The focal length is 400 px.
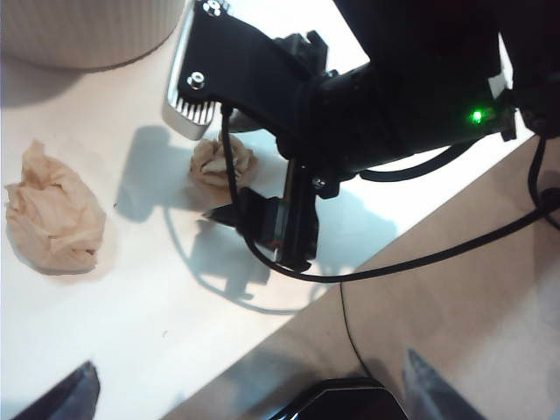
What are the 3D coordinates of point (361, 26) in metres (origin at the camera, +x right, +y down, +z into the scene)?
(0.029, -0.073, 0.157)

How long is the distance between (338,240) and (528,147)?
4.751 feet

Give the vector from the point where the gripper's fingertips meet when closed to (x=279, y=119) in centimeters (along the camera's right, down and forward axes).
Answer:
(0.5, -8.4, 10.6)

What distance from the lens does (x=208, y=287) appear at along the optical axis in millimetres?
292

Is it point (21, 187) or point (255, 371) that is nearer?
point (21, 187)

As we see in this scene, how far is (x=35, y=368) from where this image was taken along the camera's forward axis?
248mm

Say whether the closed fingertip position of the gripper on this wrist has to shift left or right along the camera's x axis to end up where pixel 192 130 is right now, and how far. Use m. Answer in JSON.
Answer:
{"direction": "left", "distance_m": 0.035}

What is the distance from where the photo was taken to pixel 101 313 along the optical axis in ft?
0.881

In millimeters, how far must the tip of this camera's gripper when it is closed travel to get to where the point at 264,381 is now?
968

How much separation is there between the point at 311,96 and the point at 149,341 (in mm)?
192

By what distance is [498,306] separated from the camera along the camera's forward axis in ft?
3.978

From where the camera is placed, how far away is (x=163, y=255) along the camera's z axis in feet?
0.957

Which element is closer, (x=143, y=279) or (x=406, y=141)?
(x=406, y=141)

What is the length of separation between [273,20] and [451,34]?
29.0cm

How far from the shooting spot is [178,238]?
299 millimetres

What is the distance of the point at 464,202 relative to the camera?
1310 mm

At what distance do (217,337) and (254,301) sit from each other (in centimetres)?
3.6

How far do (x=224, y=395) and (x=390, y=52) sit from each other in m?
0.952

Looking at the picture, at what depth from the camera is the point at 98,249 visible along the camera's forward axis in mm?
282

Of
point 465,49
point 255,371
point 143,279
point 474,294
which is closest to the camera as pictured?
point 465,49

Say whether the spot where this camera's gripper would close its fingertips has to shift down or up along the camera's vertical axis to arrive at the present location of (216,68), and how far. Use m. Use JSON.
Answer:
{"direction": "up", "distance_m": 0.103}

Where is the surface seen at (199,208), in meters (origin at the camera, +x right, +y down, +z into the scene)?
(-0.069, -0.002, 0.311)

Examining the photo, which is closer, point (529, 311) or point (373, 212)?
point (373, 212)

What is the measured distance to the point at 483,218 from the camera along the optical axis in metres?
1.304

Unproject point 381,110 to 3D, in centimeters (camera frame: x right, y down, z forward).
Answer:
(4.5, -4.8, 18.9)

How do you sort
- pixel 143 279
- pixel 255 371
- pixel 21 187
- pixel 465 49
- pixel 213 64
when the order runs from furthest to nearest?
pixel 255 371, pixel 143 279, pixel 21 187, pixel 213 64, pixel 465 49

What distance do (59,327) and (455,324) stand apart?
3.712ft
